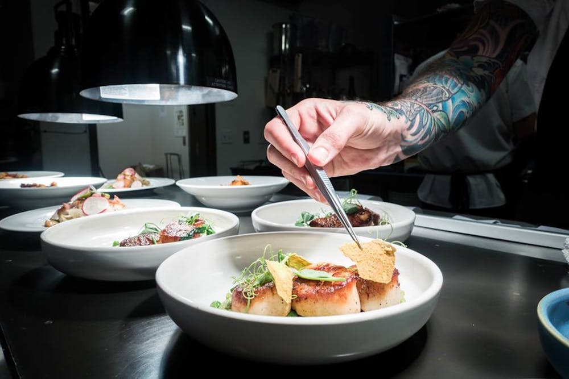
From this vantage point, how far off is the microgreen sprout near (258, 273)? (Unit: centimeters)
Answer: The estimated depth of the microgreen sprout near (258, 273) from the camera is 42.1 centimeters.
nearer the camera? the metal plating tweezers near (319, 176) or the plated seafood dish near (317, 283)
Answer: Between the plated seafood dish near (317, 283) and the metal plating tweezers near (319, 176), the nearer to the camera turns out to be the plated seafood dish.
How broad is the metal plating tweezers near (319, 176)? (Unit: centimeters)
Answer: In reality, the metal plating tweezers near (319, 176) is 1.2 centimeters wide.
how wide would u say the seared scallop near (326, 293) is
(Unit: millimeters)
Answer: The seared scallop near (326, 293) has a width of 48 millimeters.
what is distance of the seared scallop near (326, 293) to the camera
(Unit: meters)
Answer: Seen from the camera, the seared scallop near (326, 293) lies at a depth of 0.337 meters.
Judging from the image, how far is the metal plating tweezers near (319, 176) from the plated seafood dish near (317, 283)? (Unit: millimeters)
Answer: The distance from the metal plating tweezers near (319, 176) to the plated seafood dish near (317, 283) is 133 millimeters.
